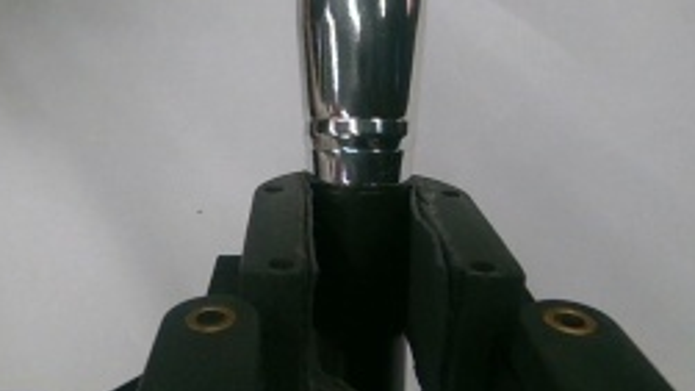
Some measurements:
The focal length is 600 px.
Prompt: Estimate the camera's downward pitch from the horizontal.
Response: 59°

